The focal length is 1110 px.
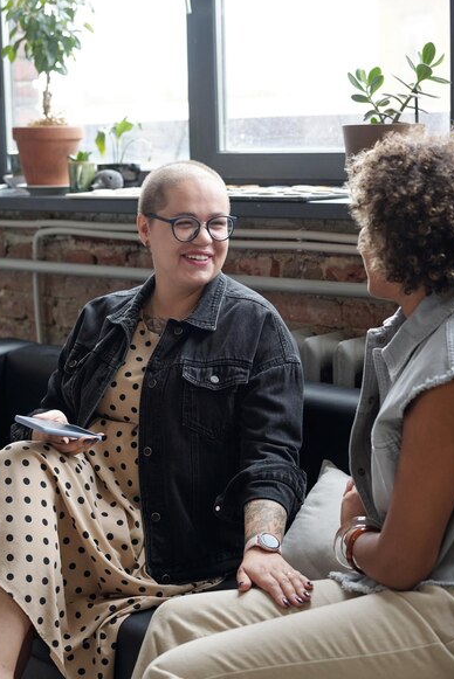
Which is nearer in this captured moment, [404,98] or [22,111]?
[404,98]

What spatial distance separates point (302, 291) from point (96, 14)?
1.40 meters

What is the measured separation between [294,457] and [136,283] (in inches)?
48.3

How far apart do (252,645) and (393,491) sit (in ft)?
0.99

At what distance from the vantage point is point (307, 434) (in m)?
2.42

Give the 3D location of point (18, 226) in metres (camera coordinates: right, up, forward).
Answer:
(-0.68, 0.37, 3.60)

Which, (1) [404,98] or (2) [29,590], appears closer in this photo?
(2) [29,590]

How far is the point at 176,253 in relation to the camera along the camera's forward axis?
230 centimetres

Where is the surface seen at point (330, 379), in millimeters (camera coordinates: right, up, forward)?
(261, -100, 2784)

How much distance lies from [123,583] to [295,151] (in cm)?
145

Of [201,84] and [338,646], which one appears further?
[201,84]

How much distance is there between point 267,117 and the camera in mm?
3208

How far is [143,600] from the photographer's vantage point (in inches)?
84.8

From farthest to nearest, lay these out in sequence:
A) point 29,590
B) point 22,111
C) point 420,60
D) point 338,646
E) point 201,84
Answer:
point 22,111 > point 201,84 > point 420,60 > point 29,590 > point 338,646

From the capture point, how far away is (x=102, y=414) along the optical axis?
94.0 inches

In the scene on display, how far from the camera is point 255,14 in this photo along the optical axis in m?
3.17

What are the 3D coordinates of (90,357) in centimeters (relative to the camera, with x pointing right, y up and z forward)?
(-30, -4, 240)

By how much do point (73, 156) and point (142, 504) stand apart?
5.32ft

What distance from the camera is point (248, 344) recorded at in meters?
2.26

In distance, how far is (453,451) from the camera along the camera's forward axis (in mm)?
1530

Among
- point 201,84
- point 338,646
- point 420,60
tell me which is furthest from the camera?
point 201,84

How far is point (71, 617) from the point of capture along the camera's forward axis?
2.17 metres

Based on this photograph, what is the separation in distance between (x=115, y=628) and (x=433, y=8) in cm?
170
